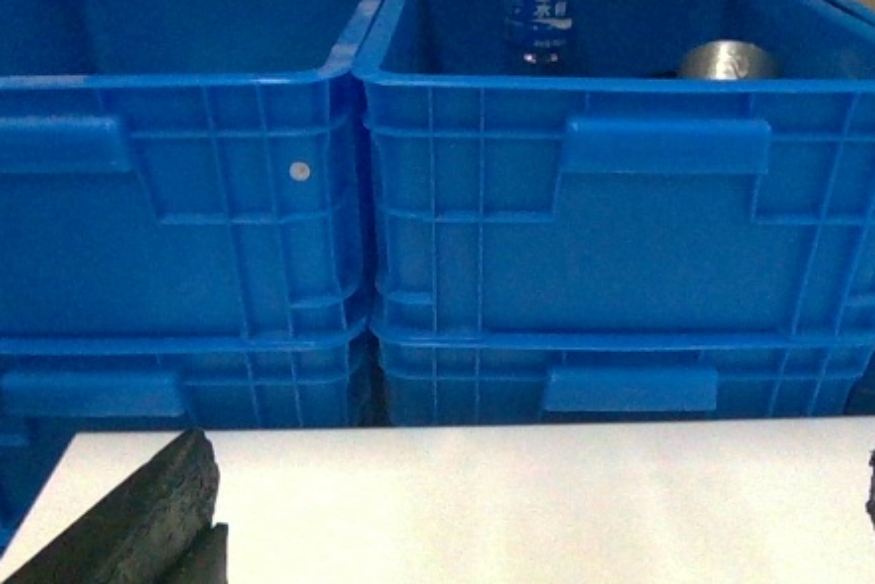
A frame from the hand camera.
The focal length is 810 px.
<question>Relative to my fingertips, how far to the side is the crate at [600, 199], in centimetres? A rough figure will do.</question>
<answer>right: 6</answer>
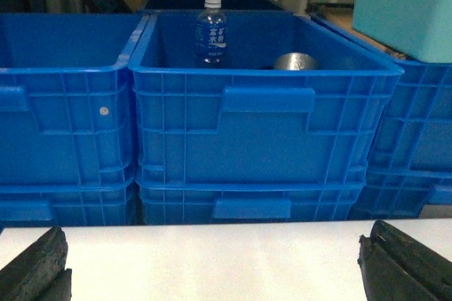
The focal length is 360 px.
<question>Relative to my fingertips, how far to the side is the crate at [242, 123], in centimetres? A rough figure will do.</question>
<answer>right: 6</answer>
